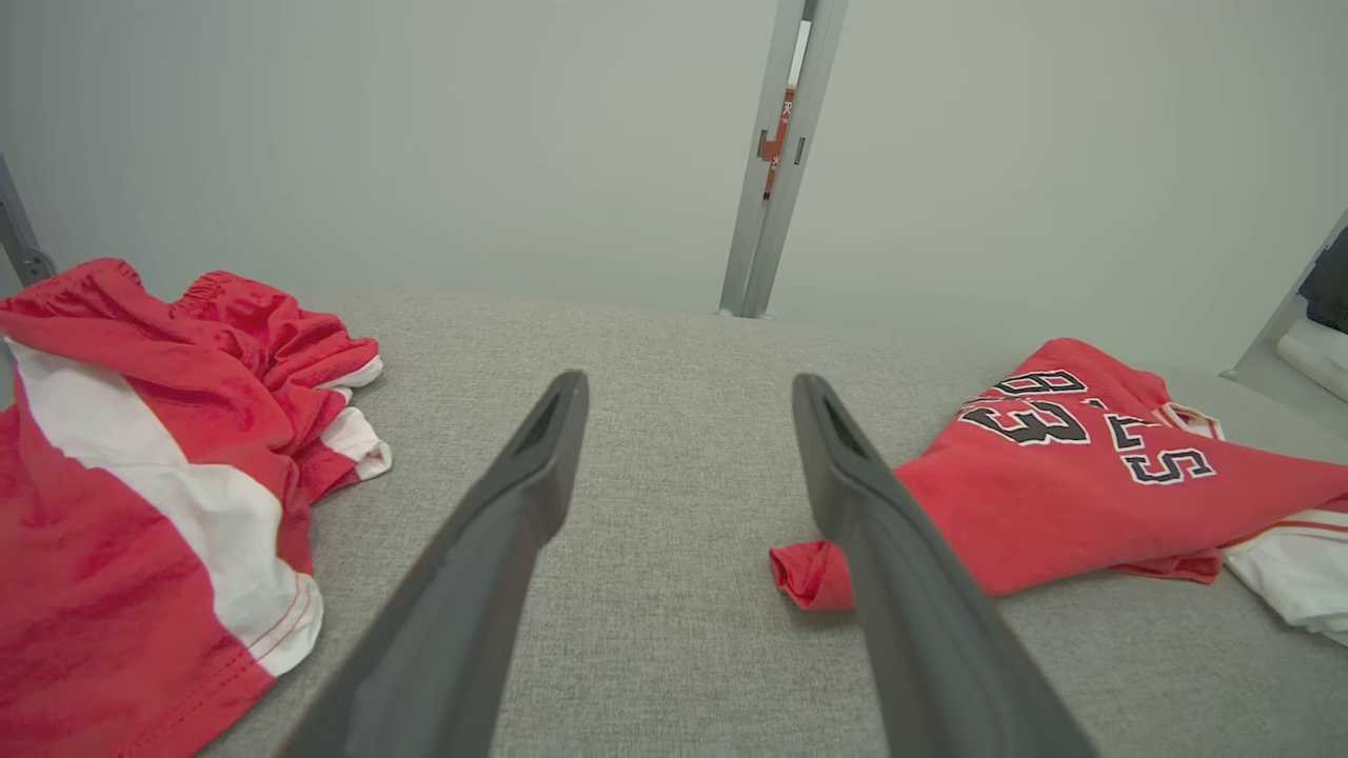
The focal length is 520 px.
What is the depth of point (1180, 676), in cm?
21.3
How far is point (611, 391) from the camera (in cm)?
32.8
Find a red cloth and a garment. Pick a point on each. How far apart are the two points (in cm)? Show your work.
Red cloth: at (1078, 477), depth ≈ 25.7 cm
Garment: at (184, 430), depth ≈ 22.8 cm
Gap in the image plane ≈ 43.2 cm
Depth gap = 25.7 - 22.8 = 2.9 cm
Total distance = sqrt(gap in the image plane^2 + depth gap^2) = sqrt(43.2^2 + 2.9^2) = 43.3 cm
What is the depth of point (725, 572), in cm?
22.7
